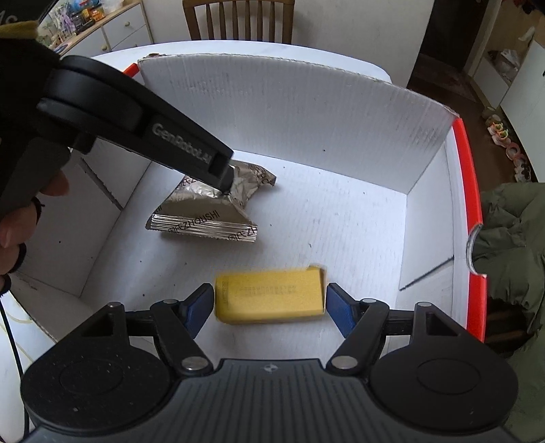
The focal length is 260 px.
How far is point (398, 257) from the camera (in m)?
0.20
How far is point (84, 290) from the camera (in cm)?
18.8
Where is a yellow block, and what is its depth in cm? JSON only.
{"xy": [269, 296], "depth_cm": 15.5}
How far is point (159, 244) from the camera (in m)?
0.21
